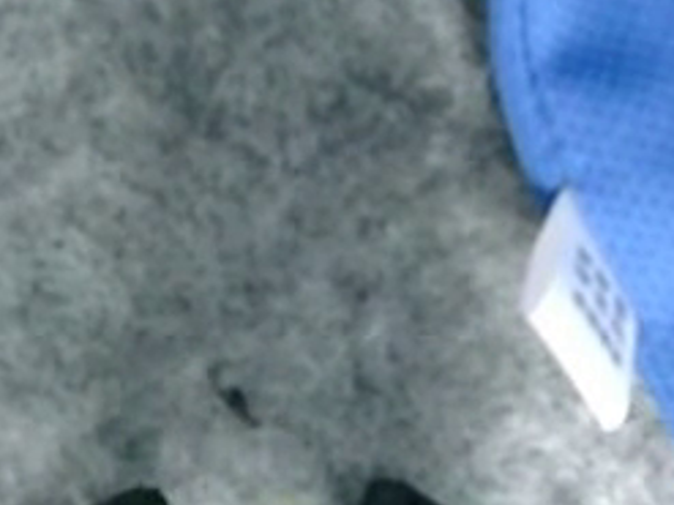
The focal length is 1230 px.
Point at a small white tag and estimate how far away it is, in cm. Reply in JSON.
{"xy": [582, 307], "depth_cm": 11.2}
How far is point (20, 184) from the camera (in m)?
0.12
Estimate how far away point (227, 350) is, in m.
0.12
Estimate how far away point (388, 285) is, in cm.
12.1
